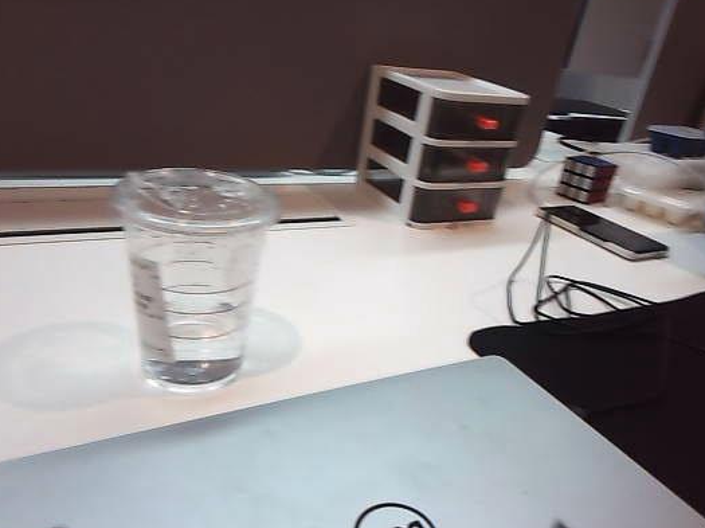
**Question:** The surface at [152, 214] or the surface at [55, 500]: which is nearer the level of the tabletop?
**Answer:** the surface at [55, 500]

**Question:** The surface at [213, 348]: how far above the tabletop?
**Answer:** 3.4cm

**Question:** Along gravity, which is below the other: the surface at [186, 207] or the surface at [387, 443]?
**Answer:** the surface at [387, 443]

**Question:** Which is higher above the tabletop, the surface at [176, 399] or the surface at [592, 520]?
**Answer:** the surface at [592, 520]

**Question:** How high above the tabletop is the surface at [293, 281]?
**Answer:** 0.0cm

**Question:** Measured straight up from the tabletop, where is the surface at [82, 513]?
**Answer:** 2.2cm

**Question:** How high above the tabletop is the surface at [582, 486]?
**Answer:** 2.2cm

